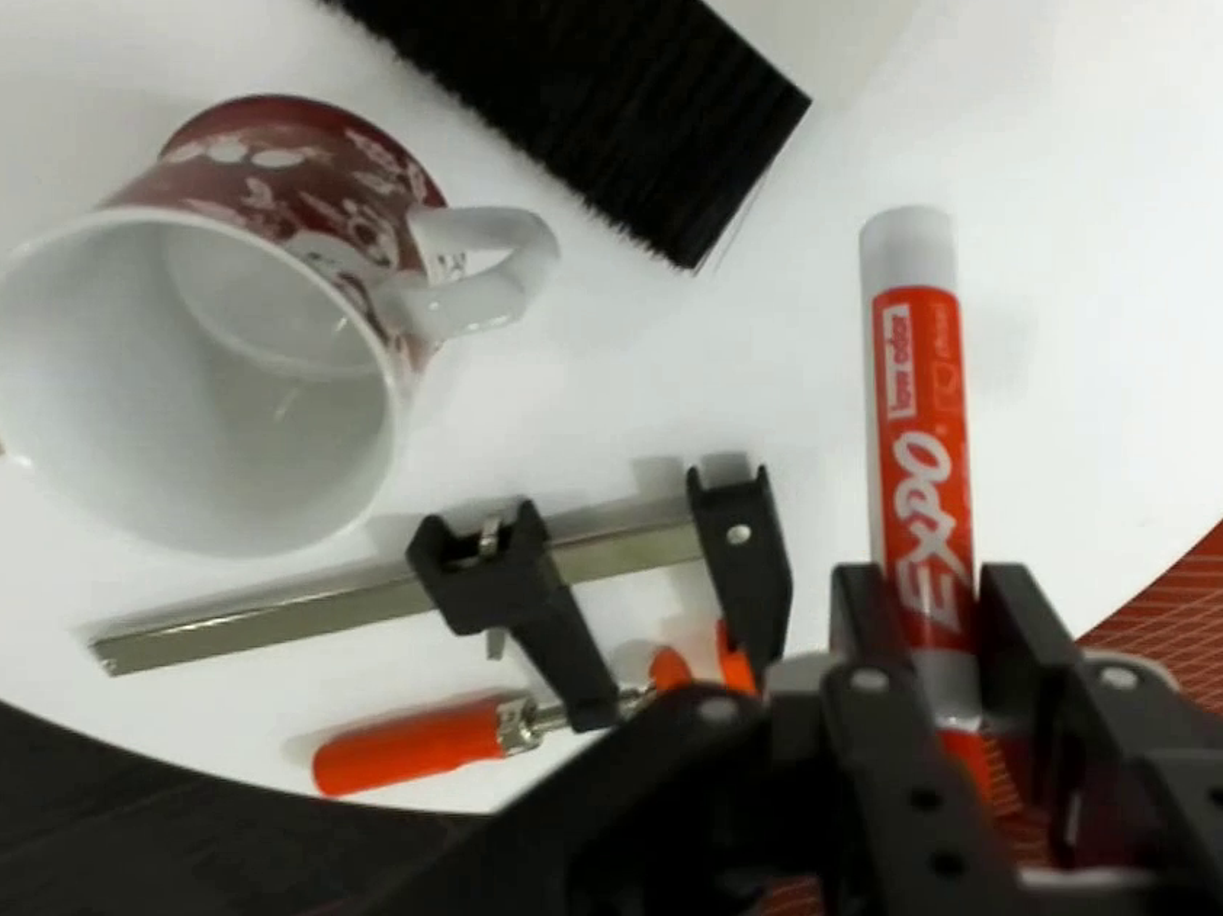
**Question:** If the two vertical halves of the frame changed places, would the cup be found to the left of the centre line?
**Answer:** no

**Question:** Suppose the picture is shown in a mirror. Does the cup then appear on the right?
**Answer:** yes

